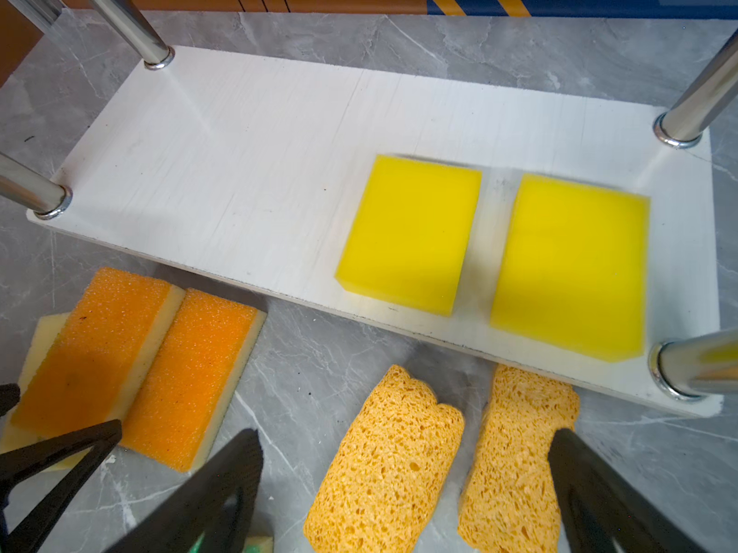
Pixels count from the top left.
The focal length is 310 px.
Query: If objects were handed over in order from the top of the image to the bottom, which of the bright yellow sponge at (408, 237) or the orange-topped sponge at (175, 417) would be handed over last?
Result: the orange-topped sponge
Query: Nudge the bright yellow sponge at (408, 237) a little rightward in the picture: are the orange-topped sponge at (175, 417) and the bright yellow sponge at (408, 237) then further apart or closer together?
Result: further apart
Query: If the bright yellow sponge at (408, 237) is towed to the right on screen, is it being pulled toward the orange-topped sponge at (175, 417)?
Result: no
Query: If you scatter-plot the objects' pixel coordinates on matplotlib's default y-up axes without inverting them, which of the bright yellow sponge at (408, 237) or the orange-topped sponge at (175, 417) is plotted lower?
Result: the bright yellow sponge
